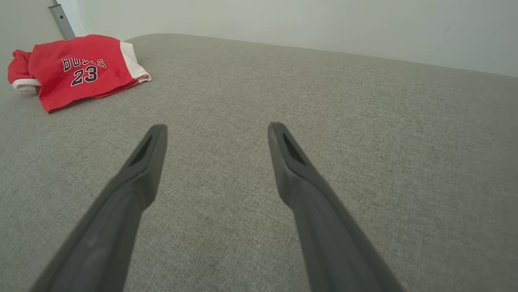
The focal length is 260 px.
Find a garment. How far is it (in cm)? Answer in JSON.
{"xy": [82, 67], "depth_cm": 35.7}
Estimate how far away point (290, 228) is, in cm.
15.9
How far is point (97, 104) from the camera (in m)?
0.312
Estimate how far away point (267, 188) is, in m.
0.183
